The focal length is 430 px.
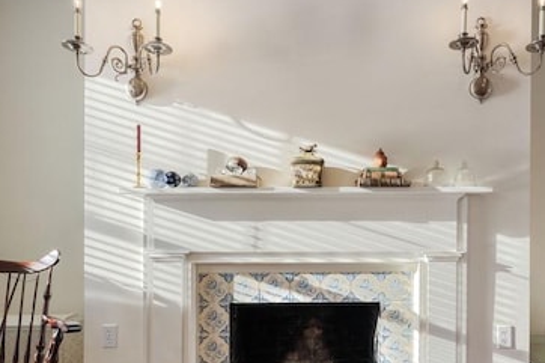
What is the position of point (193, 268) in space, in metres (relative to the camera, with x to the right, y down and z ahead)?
(-0.41, 0.47, 2.28)

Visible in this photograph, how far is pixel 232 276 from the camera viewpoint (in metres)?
2.29

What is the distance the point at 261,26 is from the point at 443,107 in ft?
3.47

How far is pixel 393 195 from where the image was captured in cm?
220

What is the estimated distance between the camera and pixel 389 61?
2344 mm

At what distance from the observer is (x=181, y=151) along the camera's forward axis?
2.37 meters

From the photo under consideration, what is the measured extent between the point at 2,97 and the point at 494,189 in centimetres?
320

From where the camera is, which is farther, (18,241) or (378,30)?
(18,241)

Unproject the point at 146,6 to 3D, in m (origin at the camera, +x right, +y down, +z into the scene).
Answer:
(-0.65, -0.91, 2.46)

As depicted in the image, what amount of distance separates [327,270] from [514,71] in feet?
4.75

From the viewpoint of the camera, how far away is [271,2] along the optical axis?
7.91 ft

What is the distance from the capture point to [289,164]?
2.33m

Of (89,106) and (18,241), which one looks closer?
(89,106)

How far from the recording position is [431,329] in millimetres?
2147

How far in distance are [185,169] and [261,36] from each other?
81 cm

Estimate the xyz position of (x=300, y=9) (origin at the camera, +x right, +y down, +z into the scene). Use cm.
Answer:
(16, -89, 240)

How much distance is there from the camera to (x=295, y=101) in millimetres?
2352

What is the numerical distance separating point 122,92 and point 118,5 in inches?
18.0

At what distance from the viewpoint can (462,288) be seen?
7.11 ft

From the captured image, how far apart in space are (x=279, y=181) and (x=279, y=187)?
50 millimetres
